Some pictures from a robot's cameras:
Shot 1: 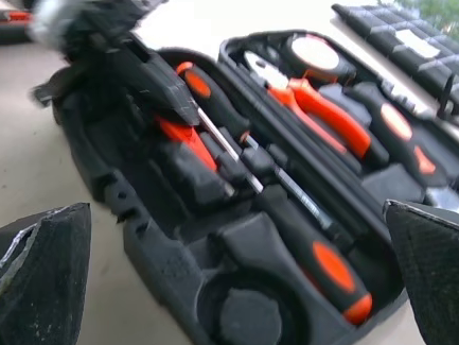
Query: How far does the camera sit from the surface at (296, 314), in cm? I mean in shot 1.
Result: Its depth is about 22.0 centimeters.
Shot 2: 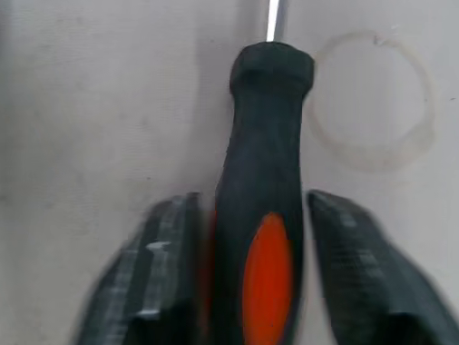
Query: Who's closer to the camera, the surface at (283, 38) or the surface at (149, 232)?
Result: Closer: the surface at (149, 232)
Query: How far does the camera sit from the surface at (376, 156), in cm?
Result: About 12.5 centimeters from the camera.
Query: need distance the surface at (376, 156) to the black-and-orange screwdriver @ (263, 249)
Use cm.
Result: About 6.3 centimeters, straight-line.
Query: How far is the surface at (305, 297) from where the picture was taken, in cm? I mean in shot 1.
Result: That's 22.3 centimeters.
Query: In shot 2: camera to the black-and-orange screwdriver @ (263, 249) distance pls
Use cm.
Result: 8.4 centimeters, roughly.
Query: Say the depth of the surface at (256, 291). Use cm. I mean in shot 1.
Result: About 22.5 centimeters from the camera.
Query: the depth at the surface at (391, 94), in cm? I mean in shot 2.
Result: Close to 12.9 centimeters.
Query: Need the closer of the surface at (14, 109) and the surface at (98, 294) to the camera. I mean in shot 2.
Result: The surface at (98, 294) is nearer the lens.
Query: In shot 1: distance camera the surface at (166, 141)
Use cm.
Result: Roughly 27.4 centimeters.
